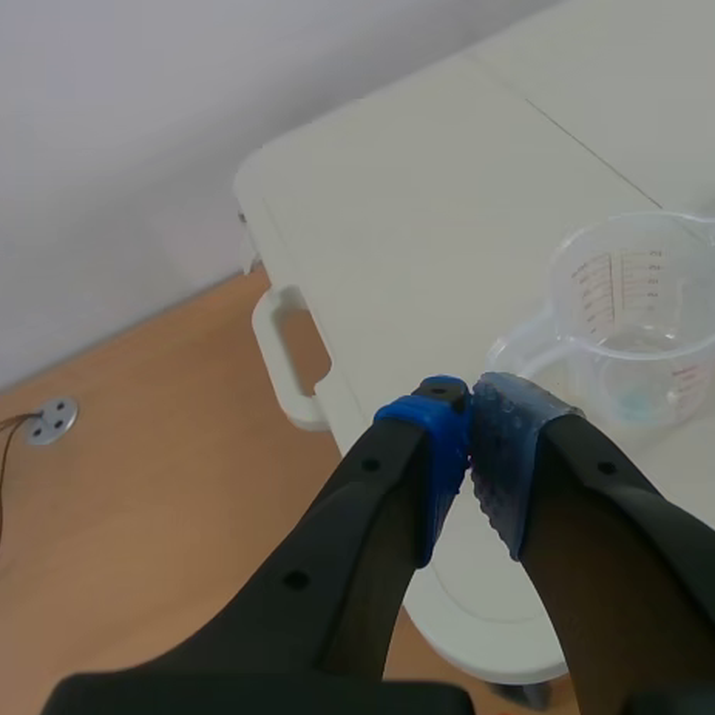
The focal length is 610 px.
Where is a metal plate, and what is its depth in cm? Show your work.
Position in the image: (59, 413)
Edges: (28, 442), (74, 401)
Apparent size = √((74 − 28)² + (442 − 401)²) = 62 px
True size ≈ 7.1 cm
Distance = focal length × true size ÷ apparent size = 610 × 7.1 ÷ 62 = 69.9 cm
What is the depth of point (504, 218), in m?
0.453
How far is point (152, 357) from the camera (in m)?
0.775
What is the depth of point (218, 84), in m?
0.671
